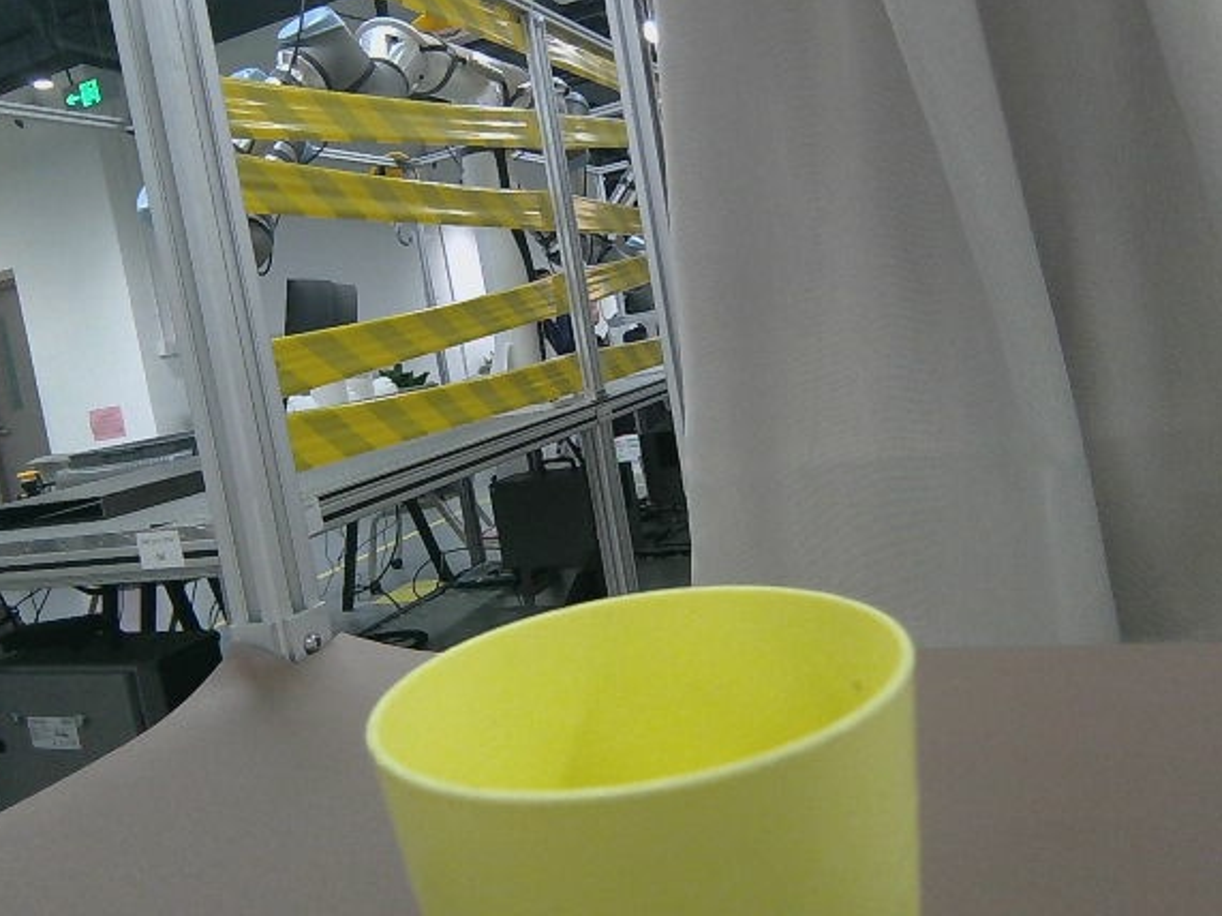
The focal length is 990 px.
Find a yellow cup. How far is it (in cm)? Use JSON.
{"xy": [690, 750], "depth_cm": 16.5}
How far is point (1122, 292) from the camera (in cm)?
82.8
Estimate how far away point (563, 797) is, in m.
0.10
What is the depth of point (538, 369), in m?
2.14
